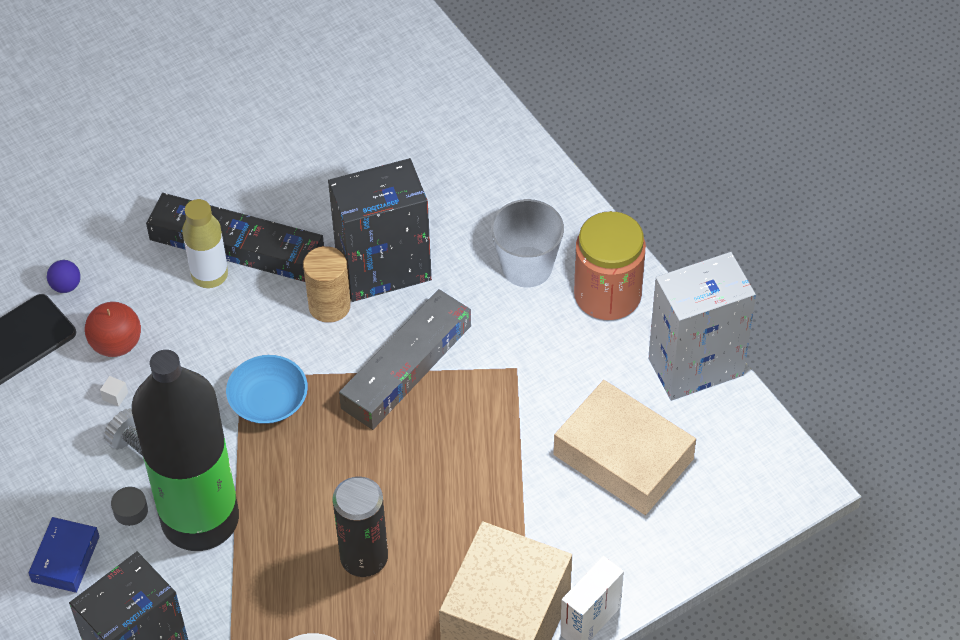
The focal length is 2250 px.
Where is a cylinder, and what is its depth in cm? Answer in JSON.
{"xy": [129, 506], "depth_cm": 250.0}
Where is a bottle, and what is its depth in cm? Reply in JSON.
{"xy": [185, 454], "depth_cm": 232.2}
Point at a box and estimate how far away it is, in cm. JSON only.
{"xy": [405, 359], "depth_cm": 258.5}
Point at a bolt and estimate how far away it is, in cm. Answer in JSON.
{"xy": [122, 431], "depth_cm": 254.1}
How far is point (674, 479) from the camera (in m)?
2.53
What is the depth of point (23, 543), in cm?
249.8
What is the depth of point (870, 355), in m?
3.69
